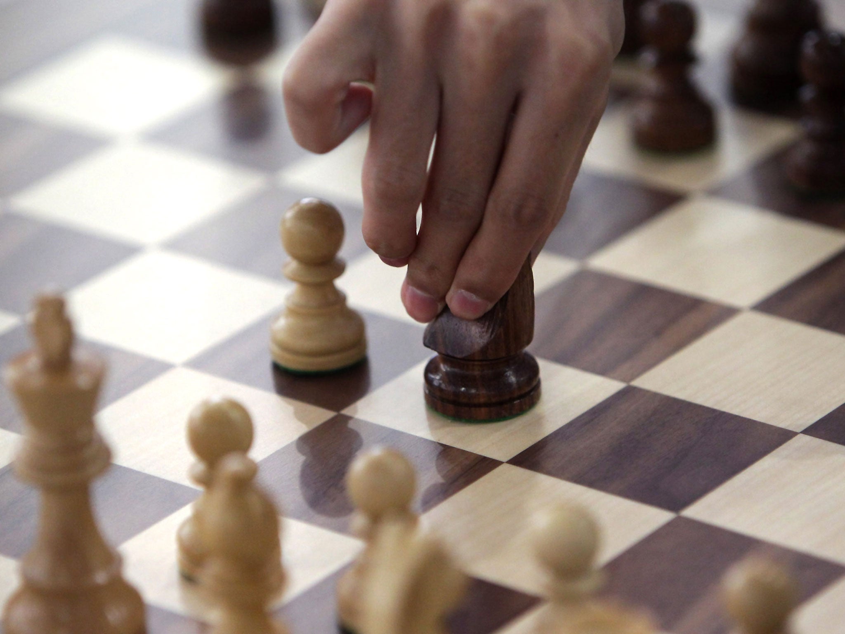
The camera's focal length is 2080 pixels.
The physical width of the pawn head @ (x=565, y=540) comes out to 0.7in.
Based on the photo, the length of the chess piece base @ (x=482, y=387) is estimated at 1.3in.
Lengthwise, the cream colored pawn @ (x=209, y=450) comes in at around 1.8in.
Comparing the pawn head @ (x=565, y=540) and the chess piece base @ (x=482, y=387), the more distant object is the chess piece base.
